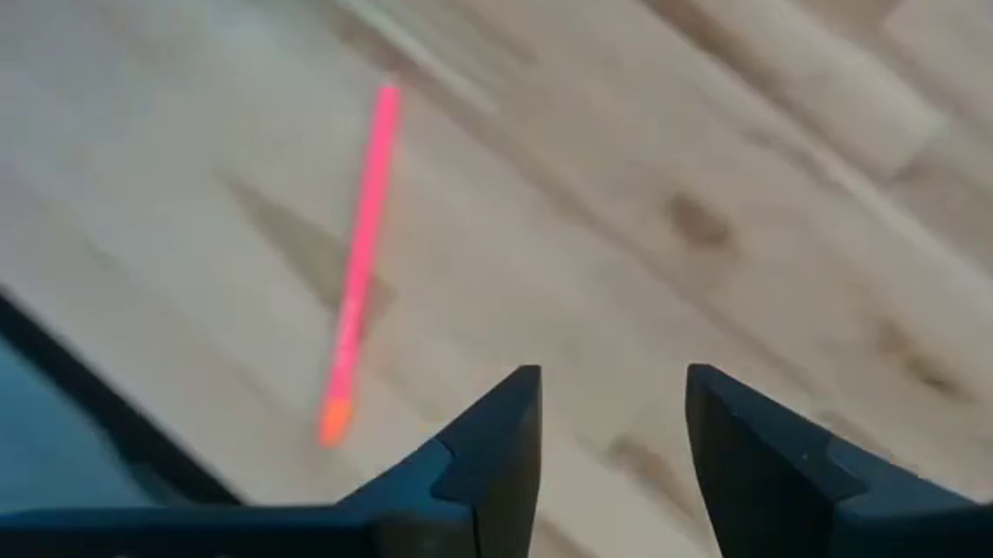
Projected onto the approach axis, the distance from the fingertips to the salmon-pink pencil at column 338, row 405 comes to 14.4 centimetres.
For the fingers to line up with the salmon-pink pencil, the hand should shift 12.5 centimetres left.
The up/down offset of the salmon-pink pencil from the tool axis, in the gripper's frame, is 9.5 centimetres down.
